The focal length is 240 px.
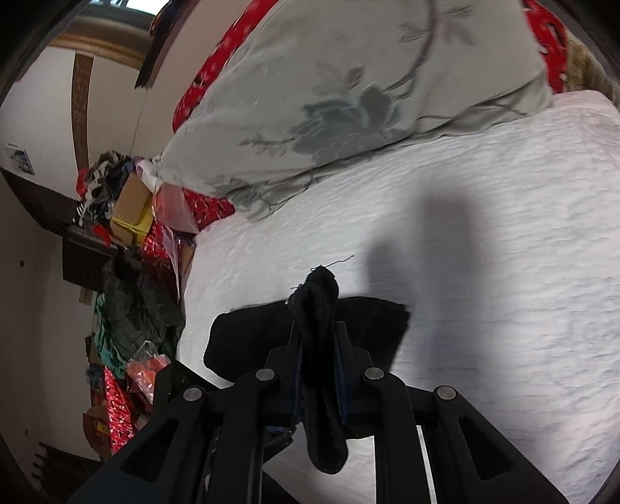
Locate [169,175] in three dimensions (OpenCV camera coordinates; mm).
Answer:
(-298, -184, 390)

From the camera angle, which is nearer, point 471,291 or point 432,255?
point 471,291

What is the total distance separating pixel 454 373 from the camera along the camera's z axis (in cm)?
18.5

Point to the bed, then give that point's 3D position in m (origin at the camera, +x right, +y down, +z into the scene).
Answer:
[484,271], at (0.162, 0.004, 0.190)

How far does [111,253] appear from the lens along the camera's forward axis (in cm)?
81.4

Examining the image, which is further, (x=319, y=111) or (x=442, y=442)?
(x=319, y=111)

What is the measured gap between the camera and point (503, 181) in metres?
0.188

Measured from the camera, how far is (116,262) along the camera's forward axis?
79.4 centimetres

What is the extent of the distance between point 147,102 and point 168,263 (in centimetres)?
72.2

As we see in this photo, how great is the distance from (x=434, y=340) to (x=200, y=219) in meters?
0.813

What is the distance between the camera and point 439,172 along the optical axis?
251mm

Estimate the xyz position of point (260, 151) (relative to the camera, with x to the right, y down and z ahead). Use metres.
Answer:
(-0.085, -0.175, 0.326)

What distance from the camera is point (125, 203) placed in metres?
0.814

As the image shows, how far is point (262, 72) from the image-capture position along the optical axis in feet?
0.663

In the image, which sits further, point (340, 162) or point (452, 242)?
point (340, 162)

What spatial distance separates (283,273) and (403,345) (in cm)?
24.1

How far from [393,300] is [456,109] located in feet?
0.798

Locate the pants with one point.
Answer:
[317, 306]

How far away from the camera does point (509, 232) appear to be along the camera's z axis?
0.177 meters
